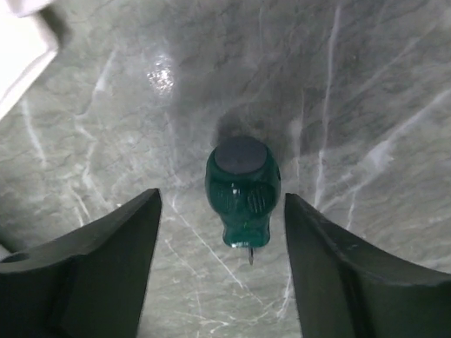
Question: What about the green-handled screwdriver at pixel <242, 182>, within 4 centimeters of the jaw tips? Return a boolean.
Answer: true

